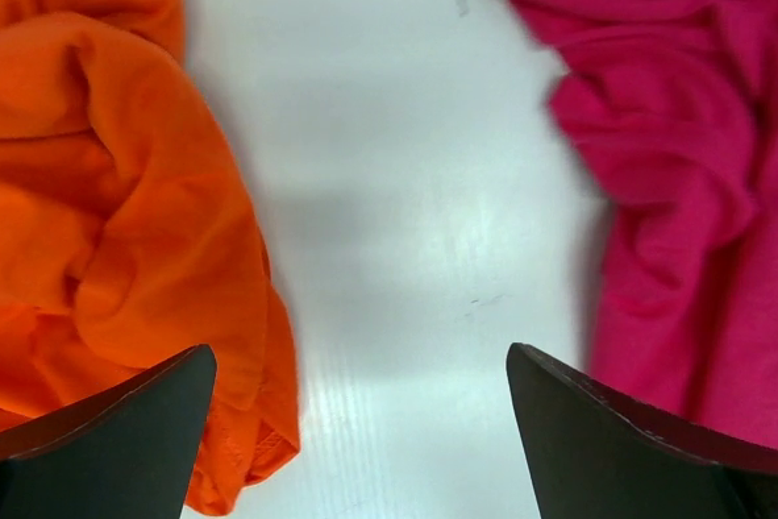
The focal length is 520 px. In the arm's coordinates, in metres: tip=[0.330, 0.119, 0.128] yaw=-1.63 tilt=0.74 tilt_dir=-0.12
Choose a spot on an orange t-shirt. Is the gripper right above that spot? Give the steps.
Orange t-shirt: pixel (103, 250)
Going straight down, the gripper lands at: (350, 298)
Offset right in the picture ~ -0.103 m
Offset up in the picture ~ 0.028 m
Picture right, in the arm's axes = (cos(yaw), sin(yaw)) = (cos(-1.63), sin(-1.63)) = (-0.059, -0.998)
Picture up, in the arm's axes = (-sin(yaw), cos(yaw)) = (0.998, -0.059)
Move = offset right * picture right + offset up * picture up = -0.103 * (-0.059, -0.998) + 0.028 * (0.998, -0.059) = (0.034, 0.101) m
Target = tip + move = (0.330, 0.119) + (0.034, 0.101) = (0.364, 0.220) m
Length of the move = sqrt(0.034**2 + 0.101**2) = 0.107 m
Lined up (within 0.02 m)? 0.107 >= 0.02, so no
